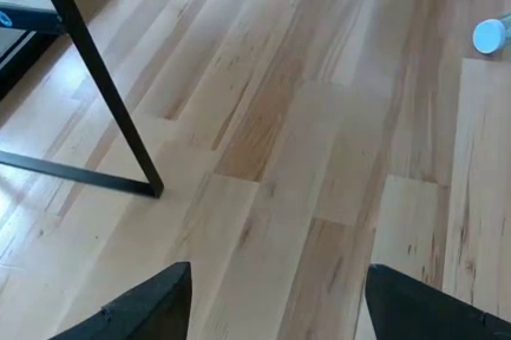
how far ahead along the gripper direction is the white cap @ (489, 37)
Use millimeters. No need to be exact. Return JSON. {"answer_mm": 258}
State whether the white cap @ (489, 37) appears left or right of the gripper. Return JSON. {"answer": "right"}
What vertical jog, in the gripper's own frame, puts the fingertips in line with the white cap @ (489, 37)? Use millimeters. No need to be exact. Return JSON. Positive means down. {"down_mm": -88}
